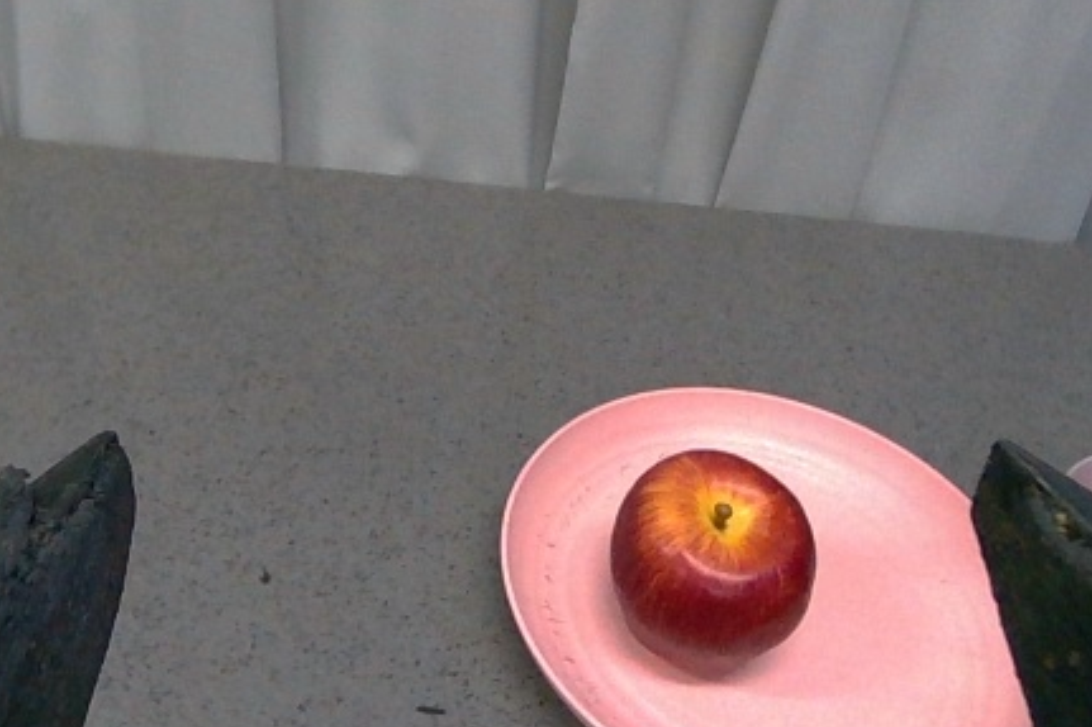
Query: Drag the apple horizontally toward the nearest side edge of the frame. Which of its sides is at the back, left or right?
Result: Left.
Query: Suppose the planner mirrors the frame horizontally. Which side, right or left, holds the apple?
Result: Left.
